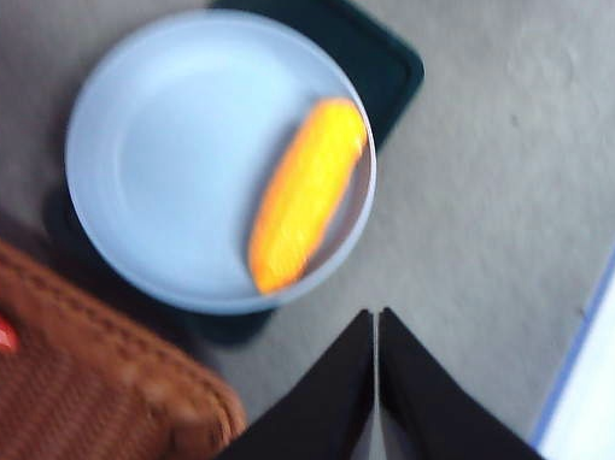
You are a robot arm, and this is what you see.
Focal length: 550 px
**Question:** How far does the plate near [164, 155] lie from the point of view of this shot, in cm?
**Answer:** 39.1

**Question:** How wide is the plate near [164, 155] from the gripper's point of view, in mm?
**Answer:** 203

